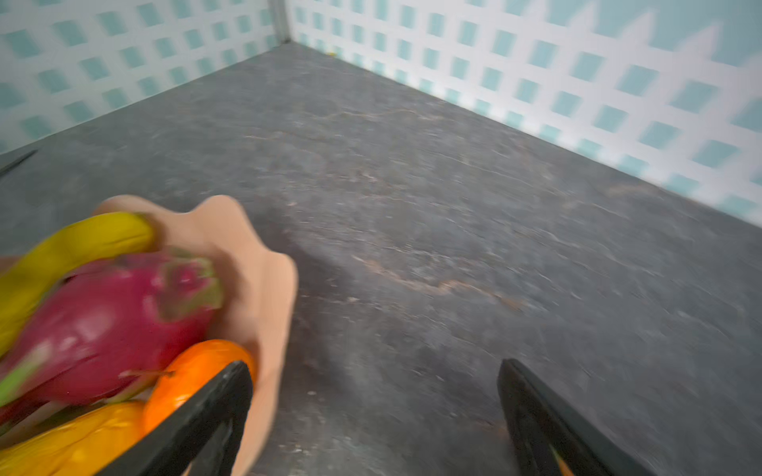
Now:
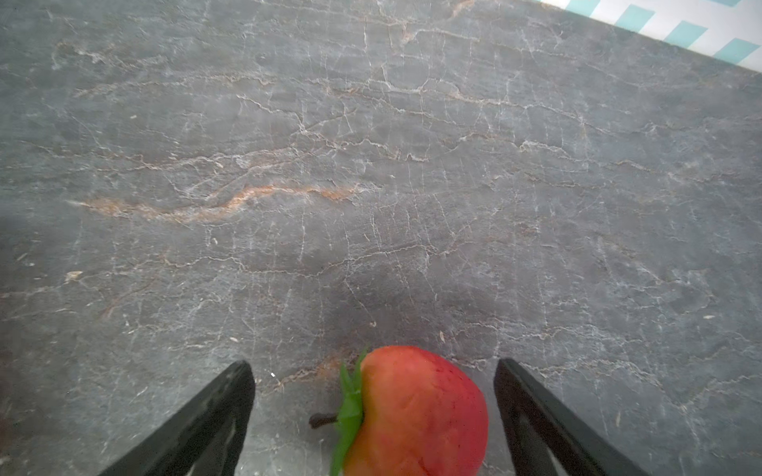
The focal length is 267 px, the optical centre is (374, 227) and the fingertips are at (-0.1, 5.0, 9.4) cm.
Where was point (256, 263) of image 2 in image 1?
[456, 332]
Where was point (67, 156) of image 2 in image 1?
[355, 230]
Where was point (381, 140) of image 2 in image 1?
[547, 274]
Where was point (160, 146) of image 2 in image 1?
[402, 239]
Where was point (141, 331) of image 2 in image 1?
[385, 348]
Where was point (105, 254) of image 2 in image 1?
[370, 293]
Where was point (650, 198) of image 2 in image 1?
out of view
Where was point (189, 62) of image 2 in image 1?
[420, 192]
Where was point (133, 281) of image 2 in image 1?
[383, 315]
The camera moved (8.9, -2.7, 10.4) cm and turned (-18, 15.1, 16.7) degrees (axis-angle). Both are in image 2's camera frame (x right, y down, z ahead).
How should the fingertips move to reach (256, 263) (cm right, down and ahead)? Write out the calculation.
Same point in image 1: (456, 332)
Lens distortion: small
Without the rotation = (456, 332) rotated by (18, -15.1, -16.7) degrees = (393, 226)
Shift in x = 393 - 256 = 137 px
Pixels from centre = 393 - 374 = 19 px
Depth = (focal length * move right - pixels from centre * move ahead) / shift = (267 * 8.9 - 19 * 10.4) / 137 = (2376.3 - 197.6) / 137 = 2178.7 / 137 = 15.9 cm
Right of the camera = (x - centre x) * depth / focal length = (256 - 374) * 15.9 / 267 = -7.0 cm
Down from the camera = (y - centre y) * depth / focal length = (263 - 227) * 15.9 / 267 = 2.1 cm
Offset = (right, down, depth) - fingertips = (-7.0, 2.1, 15.9) - (-0.1, 5.0, 9.4) = (-6.9, -2.9, 6.5) cm
Between the fingers? no
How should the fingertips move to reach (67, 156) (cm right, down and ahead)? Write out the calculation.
Same point in image 1: (355, 230)
Lens distortion: small
Without the rotation = (355, 230) rotated by (18, -15.1, -16.7) degrees = (268, 159)
Shift in x = 268 - 67 = 201 px
Pixels from centre = 268 - 374 = -106 px
Depth = (focal length * move right - pixels from centre * move ahead) / shift = (267 * 8.9 - (-106) * 10.4) / 201 = (2376.3 - (-1102.4)) / 201 = 3478.7 / 201 = 17.3 cm
Right of the camera: about -20.0 cm
Down from the camera: about -4.3 cm
Offset = (right, down, depth) - fingertips = (-20.0, -4.3, 17.3) - (-0.1, 5.0, 9.4) = (-19.9, -9.3, 7.9) cm
Between the fingers? no
